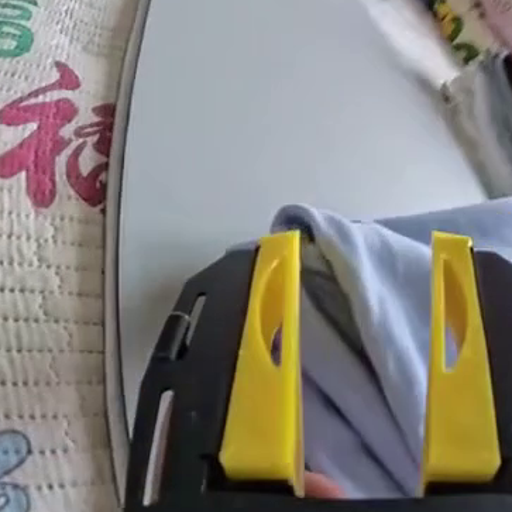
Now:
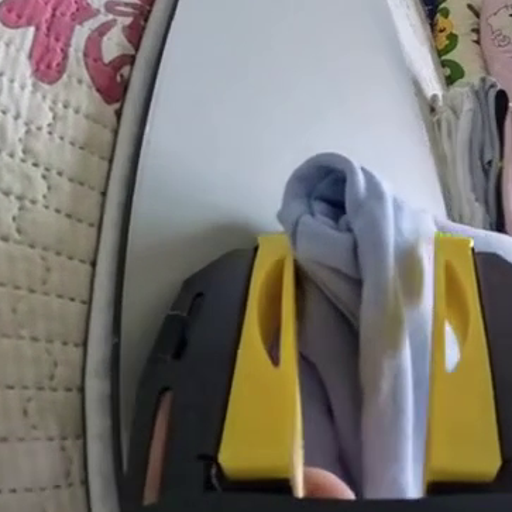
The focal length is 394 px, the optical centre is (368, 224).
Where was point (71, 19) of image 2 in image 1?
[50, 153]
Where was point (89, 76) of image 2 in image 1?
[75, 191]
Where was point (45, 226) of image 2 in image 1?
[63, 306]
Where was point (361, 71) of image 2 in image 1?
[344, 92]
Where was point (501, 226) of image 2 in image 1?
out of view
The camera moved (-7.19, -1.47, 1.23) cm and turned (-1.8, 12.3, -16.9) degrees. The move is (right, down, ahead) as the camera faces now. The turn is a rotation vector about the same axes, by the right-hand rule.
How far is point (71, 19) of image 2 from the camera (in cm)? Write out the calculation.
In image 1: (50, 153)
Lens distortion: too large to triangulate
Depth by eye ≈ 13.3 cm
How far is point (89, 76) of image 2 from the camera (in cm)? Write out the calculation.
In image 1: (75, 191)
Lens distortion: too large to triangulate
Depth by eye ≈ 13.9 cm
